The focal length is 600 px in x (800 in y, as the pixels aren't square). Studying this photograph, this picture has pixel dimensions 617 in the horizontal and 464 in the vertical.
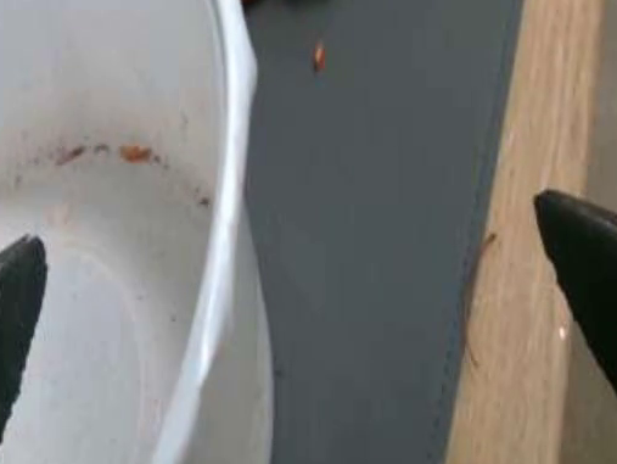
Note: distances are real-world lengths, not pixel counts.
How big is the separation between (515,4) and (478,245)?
0.08m

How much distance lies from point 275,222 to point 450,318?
0.207 ft

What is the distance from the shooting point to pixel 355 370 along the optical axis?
0.19 metres

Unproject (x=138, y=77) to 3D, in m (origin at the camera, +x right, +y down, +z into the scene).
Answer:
(-0.060, -0.041, 0.203)

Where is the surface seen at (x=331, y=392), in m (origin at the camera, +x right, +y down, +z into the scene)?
(0.007, 0.038, 0.190)

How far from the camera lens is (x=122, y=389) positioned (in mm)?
198

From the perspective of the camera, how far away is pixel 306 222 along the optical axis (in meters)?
0.21

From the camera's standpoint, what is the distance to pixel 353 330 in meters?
0.20

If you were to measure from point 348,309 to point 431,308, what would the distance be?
26 millimetres

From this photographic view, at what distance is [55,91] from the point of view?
220mm

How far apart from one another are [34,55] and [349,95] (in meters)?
0.12

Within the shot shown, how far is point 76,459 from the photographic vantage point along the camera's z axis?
0.633 ft

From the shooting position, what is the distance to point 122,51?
0.20m

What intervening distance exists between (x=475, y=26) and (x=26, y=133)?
0.594ft

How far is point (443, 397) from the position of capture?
0.19m

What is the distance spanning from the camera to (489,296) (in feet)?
0.64

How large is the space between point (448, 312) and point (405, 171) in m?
0.04

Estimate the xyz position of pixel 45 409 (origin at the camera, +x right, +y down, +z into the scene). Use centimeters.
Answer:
(-9.1, 4.7, 20.0)
